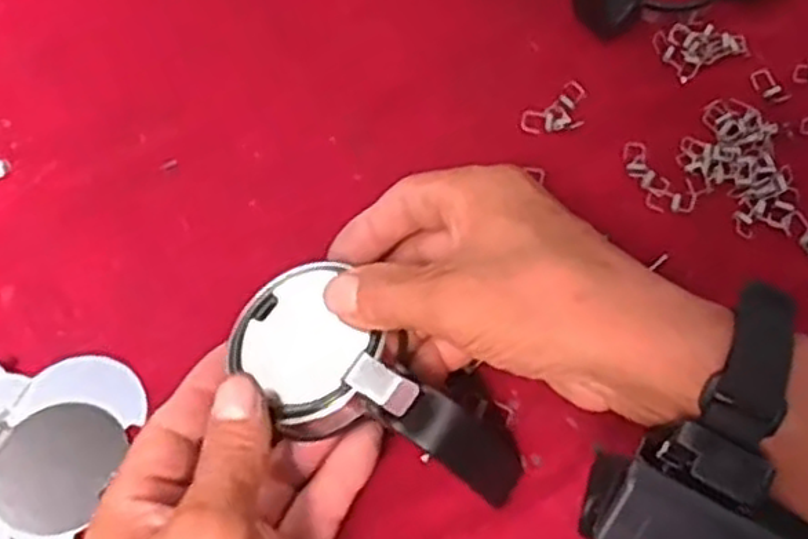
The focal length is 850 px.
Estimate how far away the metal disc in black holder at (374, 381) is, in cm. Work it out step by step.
Edges: (260, 289), (501, 506)
Real size ≈ 13.4 cm
Apparent size = √((501 - 260)² + (506 - 289)²) = 324 px
Depth = focal length × real size / apparent size = 850 × 13.4 / 324 = 35.2 cm
